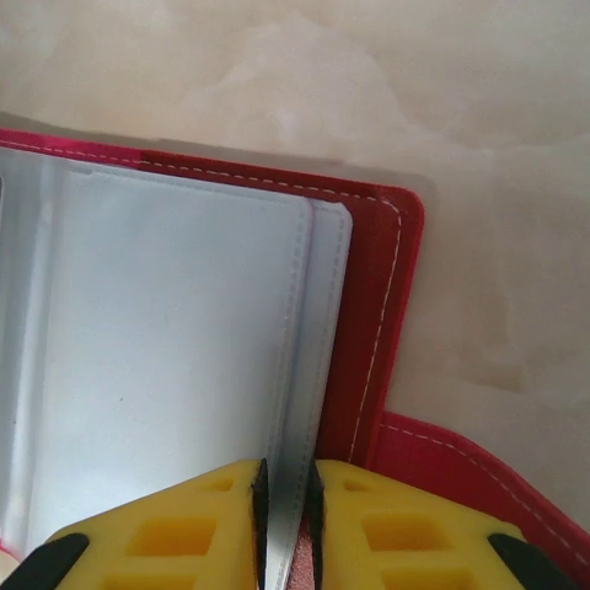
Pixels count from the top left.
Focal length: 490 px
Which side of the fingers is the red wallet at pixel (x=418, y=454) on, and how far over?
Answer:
right 2.4 cm
